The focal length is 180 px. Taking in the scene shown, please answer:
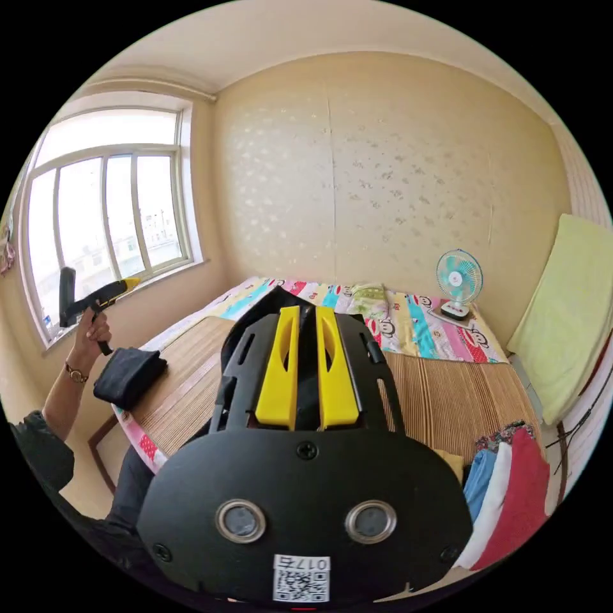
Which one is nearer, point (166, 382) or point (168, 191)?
point (166, 382)

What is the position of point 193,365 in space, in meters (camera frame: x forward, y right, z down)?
(0.787, -0.588, 0.270)

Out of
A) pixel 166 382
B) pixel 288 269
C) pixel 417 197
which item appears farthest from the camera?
pixel 288 269

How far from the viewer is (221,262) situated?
1875 mm

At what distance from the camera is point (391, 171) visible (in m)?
0.952

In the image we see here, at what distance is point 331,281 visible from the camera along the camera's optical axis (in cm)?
156.2

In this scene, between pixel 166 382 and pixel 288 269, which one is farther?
pixel 288 269

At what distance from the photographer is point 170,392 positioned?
0.629 metres

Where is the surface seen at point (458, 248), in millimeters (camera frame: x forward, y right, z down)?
(1008, 1145, -492)

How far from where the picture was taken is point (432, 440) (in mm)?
415

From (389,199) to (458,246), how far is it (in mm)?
639

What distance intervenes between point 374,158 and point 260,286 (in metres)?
1.436

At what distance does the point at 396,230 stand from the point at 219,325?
142.8 centimetres

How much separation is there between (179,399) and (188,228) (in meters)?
1.708

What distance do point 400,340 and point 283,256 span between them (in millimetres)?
1238

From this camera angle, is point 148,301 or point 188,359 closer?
point 188,359

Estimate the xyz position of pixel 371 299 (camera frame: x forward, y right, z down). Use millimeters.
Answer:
(1204, 445, -93)

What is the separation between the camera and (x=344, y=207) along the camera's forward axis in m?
1.222

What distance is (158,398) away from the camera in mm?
586

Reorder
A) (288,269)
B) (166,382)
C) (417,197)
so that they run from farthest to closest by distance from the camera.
(288,269), (417,197), (166,382)

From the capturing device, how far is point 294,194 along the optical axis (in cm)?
129.8

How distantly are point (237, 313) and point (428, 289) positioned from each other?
150.3cm

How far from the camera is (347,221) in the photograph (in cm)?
126.7
